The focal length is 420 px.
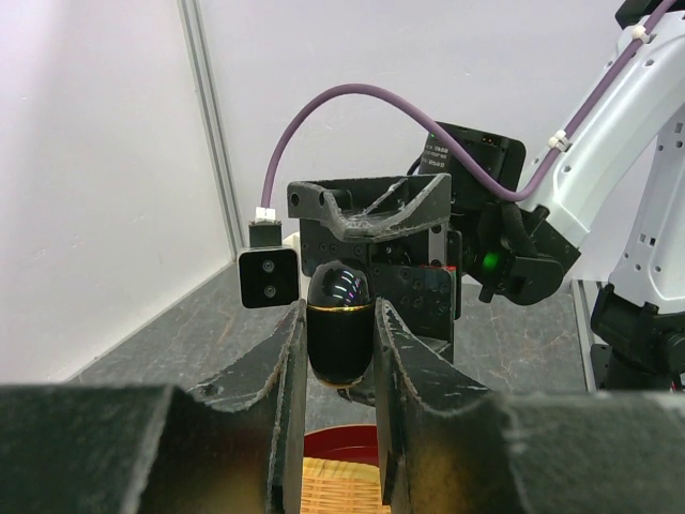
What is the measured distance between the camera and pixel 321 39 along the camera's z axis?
752 millimetres

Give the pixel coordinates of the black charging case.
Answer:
[339,332]

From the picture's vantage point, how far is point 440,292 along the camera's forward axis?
22.1 cm

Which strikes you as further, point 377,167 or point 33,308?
point 377,167

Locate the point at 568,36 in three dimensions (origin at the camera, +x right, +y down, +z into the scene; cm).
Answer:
(32.8, -33.0, 61.8)

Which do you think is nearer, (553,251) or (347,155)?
(553,251)

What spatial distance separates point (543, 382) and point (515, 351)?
2.67 inches

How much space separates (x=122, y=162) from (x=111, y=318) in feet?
0.892

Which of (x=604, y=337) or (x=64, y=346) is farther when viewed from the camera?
(x=64, y=346)

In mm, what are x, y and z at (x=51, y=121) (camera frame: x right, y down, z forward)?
(-434, -200, 606)

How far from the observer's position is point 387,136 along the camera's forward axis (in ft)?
2.552

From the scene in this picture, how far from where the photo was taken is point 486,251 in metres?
0.318

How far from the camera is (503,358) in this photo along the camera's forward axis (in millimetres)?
592

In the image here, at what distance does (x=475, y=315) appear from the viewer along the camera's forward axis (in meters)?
0.694

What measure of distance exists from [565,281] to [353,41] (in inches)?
22.79

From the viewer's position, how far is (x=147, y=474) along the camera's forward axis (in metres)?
0.031

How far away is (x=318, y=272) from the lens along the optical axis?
0.481 ft

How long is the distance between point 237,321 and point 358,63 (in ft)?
1.663
